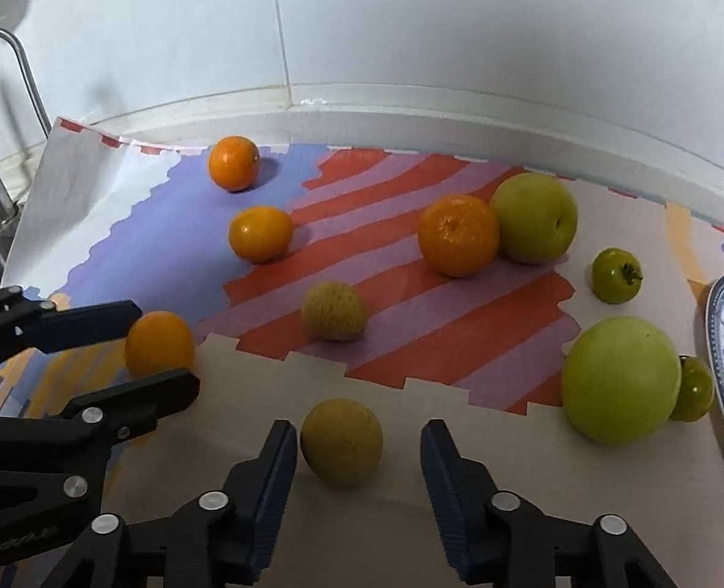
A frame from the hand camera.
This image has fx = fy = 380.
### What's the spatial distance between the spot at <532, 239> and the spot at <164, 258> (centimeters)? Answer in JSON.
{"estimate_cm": 21.5}

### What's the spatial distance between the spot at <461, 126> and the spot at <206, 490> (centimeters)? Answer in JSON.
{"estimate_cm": 26.6}

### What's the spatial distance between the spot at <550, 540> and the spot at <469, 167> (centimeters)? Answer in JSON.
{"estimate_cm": 24.7}

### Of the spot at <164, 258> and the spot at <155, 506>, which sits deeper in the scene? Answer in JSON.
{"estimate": "spot at <164, 258>"}

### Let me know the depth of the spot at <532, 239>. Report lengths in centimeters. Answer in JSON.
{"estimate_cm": 17.0}

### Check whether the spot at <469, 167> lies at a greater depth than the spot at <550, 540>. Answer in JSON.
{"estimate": true}

